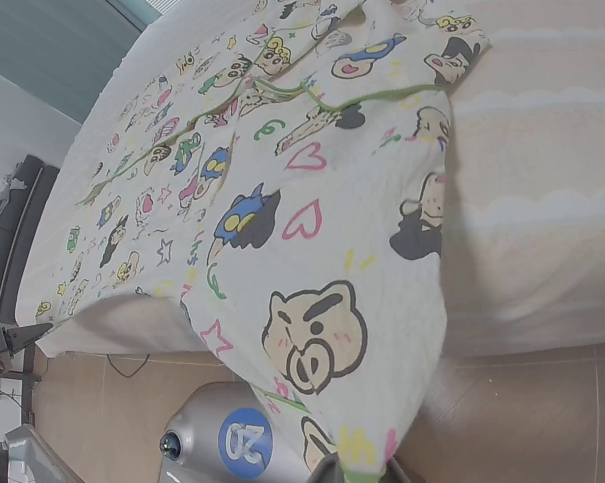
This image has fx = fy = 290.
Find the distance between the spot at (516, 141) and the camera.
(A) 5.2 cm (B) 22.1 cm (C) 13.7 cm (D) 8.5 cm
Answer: (C)
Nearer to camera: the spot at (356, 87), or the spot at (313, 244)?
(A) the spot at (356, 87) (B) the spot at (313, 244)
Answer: (B)
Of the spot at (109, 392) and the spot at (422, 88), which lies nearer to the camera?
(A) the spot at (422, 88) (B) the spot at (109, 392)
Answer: (A)
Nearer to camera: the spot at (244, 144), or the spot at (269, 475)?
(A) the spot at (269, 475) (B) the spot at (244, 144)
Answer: (B)
